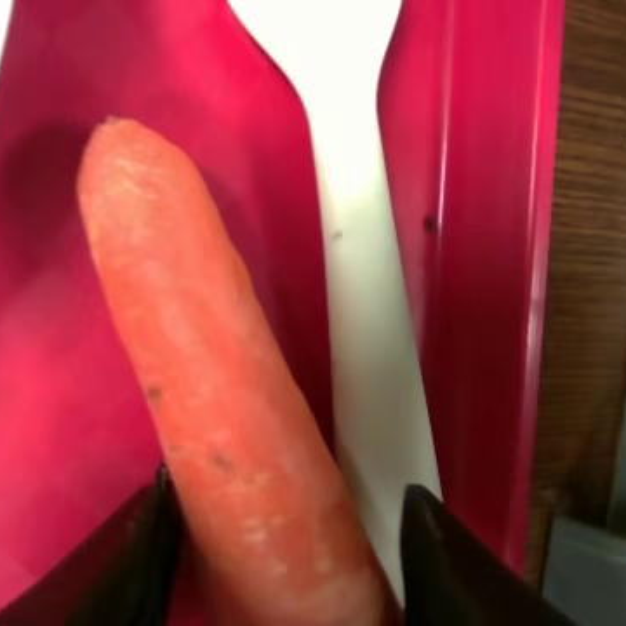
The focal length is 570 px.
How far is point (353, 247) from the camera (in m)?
0.097
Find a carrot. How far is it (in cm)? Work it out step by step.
Position in the image: (277, 532)
Endpoints: (150, 410), (280, 357)
Apparent span = √((280 − 150)² + (410 − 357)²) = 140 px
Physical span ≈ 2.0 cm
Depth = focal length × physical span / apparent span = 570 × 2.0 / 140 = 8.1 cm
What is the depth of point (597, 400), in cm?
13.8
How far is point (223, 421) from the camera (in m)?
0.077
